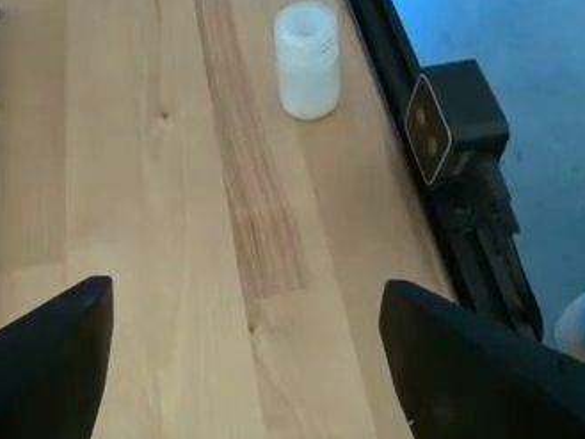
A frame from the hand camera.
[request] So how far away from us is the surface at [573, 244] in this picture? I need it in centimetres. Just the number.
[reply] 117.4
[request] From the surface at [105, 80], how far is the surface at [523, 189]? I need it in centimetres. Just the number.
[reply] 104.3
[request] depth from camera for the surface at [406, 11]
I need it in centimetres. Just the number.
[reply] 148.2
